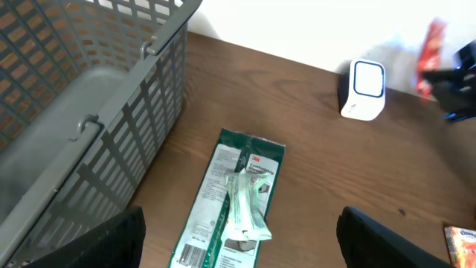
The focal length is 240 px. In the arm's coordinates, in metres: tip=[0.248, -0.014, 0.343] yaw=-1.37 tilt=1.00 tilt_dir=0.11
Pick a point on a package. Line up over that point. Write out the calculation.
Package: at (243, 151)
Where the gripper would land: (205, 263)
Error right in the picture ≈ 0.059 m
Error up in the picture ≈ 0.206 m
Picture right, in the arm's axes = (cos(yaw), sin(yaw)) = (cos(-1.37), sin(-1.37)) = (0.199, -0.980)
Picture up, in the arm's axes = (-sin(yaw), cos(yaw)) = (0.980, 0.199)
Move = error right · picture right + error up · picture up = 0.059 · (0.199, -0.980) + 0.206 · (0.980, 0.199) = (0.214, -0.017) m
New position = tip + move = (0.248, -0.014) + (0.214, -0.017) = (0.462, -0.031) m
Length of the move = √(0.214² + (-0.017)²) = 0.215 m
Lined up to begin with (within 0.02 m)? 0.215 ≥ 0.02, so no
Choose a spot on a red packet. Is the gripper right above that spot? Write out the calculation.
Red packet: at (428, 63)
Where the gripper would land: (205, 263)
Error right in the picture ≈ 0.323 m
Error up in the picture ≈ 0.278 m
Picture right, in the arm's axes = (cos(yaw), sin(yaw)) = (cos(-1.37), sin(-1.37)) = (0.199, -0.980)
Picture up, in the arm's axes = (-sin(yaw), cos(yaw)) = (0.980, 0.199)
Move = error right · picture right + error up · picture up = 0.323 · (0.199, -0.980) + 0.278 · (0.980, 0.199) = (0.337, -0.261) m
New position = tip + move = (0.248, -0.014) + (0.337, -0.261) = (0.585, -0.275) m
Length of the move = √(0.337² + (-0.261)²) = 0.426 m
Lined up (within 0.02 m)? 0.426 ≥ 0.02, so no
